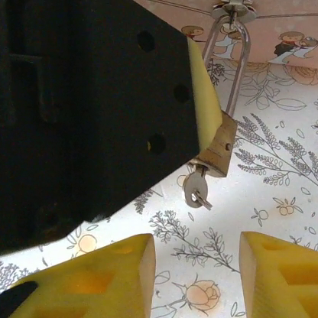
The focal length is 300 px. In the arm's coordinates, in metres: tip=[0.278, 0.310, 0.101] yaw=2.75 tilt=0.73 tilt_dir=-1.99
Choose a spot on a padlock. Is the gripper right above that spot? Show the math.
Padlock: at (218, 149)
Going straight down, the gripper lands at: (192, 236)
Gap right in the picture ≈ 0.010 m
Gap up in the picture ≈ 0.037 m
Picture right, in the arm's axes = (cos(yaw), sin(yaw)) = (cos(2.75), sin(2.75)) = (-0.924, 0.382)
Picture up, in the arm's axes = (-sin(yaw), cos(yaw)) = (-0.382, -0.924)
Move = gap right × picture right + gap up × picture up = 0.010 × (-0.924, 0.382) + 0.037 × (-0.382, -0.924) = (-0.023, -0.030) m
Goal = tip + move = (0.278, 0.310) + (-0.023, -0.030) = (0.255, 0.280) m
Distance to move = √((-0.023)² + (-0.030)²) = 0.038 m
Lined up (within 0.02 m)? 0.038 ≥ 0.02, so no
